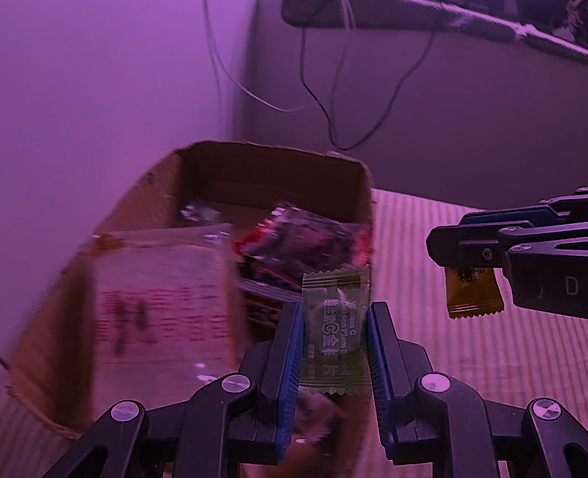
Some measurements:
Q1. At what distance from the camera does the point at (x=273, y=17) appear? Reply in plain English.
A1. About 57.0 cm from the camera.

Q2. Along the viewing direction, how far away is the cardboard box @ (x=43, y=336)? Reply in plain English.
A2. It's roughly 16.6 cm from the lens.

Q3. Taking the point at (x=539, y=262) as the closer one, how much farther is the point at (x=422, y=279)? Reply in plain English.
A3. The gap is 19.9 cm.

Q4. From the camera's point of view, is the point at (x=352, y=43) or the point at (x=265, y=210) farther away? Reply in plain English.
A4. The point at (x=352, y=43) is the more distant one.

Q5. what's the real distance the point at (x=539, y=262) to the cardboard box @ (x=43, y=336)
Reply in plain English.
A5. The distance is about 22.9 cm.

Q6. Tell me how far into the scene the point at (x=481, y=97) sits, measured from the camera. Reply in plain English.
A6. That's 56.9 cm.

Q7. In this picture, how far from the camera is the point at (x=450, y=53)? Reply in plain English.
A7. About 53.6 cm.

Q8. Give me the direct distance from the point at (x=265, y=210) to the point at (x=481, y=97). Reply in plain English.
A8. 48.7 cm

